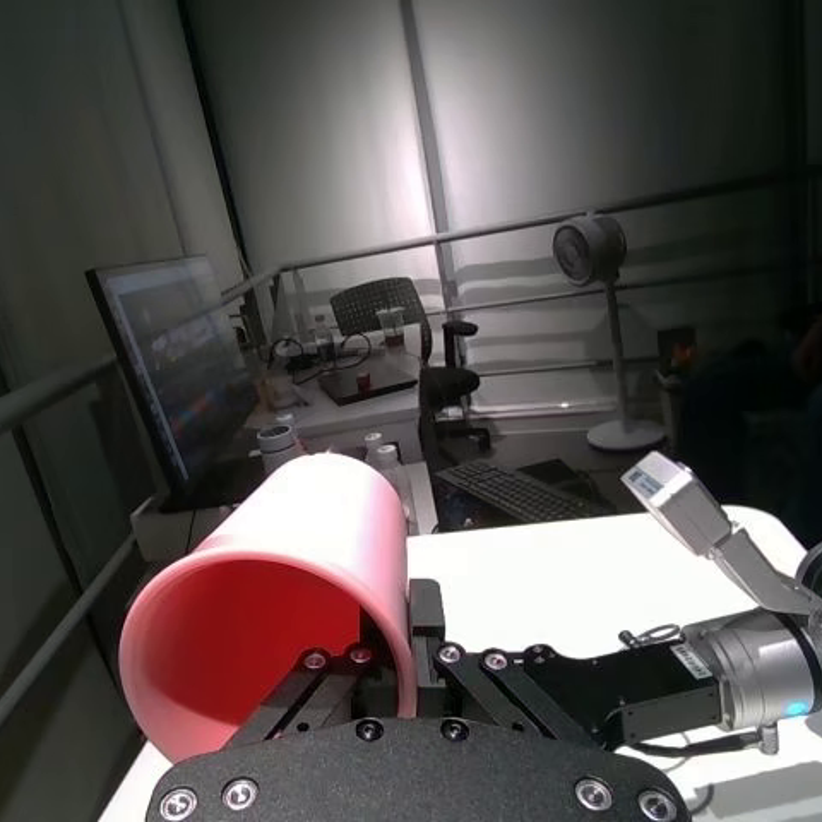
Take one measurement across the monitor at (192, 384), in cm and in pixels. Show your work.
Physical size ≈ 35.0 cm
Edge pixels: (146, 264), (219, 454)
Apparent size = √((219 − 146)² + (454 − 264)²) = 204 px
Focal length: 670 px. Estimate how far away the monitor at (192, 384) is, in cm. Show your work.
Distance from the camera = focal length × physical size ÷ apparent size = 670 × 35.0 ÷ 204 = 115.0 cm
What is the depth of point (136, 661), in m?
0.153
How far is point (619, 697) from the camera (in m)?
0.351
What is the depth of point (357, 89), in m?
3.009
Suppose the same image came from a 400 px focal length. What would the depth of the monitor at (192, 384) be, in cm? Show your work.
Distance from the camera = focal length × physical size ÷ apparent size = 400 × 35.0 ÷ 204 = 68.6 cm
